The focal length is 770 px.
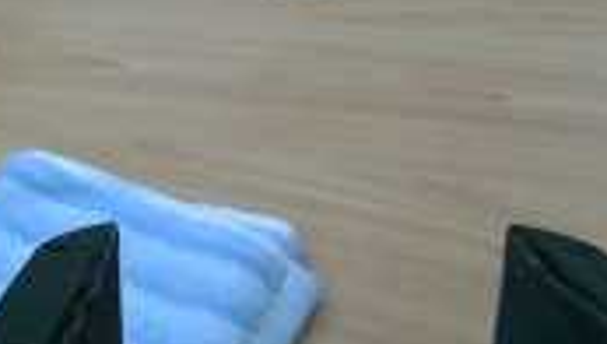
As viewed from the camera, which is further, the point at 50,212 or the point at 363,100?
the point at 363,100

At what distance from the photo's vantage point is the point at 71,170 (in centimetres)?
26.0

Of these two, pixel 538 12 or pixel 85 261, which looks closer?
pixel 85 261

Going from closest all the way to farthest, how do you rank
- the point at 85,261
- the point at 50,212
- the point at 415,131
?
the point at 85,261
the point at 50,212
the point at 415,131

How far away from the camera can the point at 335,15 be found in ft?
1.245

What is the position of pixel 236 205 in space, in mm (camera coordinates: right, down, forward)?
(-25, 13, 284)

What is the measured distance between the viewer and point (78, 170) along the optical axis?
260 mm

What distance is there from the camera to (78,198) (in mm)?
257

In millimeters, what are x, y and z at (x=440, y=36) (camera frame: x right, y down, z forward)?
(61, -61, 358)

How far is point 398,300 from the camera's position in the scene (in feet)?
0.808

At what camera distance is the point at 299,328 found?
0.755ft

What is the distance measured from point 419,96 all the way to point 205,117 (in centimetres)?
9.0

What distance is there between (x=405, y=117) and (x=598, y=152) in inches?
2.89

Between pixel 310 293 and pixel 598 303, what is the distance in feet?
0.531

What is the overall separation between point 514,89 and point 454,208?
0.249 ft

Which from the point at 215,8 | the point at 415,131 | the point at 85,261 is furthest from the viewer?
the point at 215,8

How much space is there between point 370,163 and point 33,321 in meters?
0.230

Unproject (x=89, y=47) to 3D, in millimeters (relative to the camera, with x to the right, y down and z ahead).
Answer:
(-106, -61, 376)

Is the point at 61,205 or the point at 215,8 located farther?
the point at 215,8

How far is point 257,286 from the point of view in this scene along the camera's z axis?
0.229m

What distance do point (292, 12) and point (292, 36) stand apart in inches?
0.87

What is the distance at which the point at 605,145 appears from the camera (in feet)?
0.967

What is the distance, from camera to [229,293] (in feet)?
0.741
